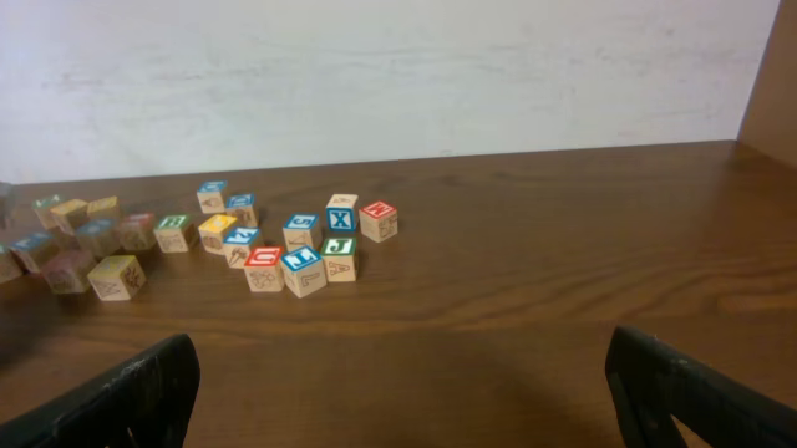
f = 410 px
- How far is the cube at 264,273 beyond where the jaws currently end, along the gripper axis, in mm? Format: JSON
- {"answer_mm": 238}
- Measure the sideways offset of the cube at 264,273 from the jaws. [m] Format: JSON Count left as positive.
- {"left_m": 0.118}
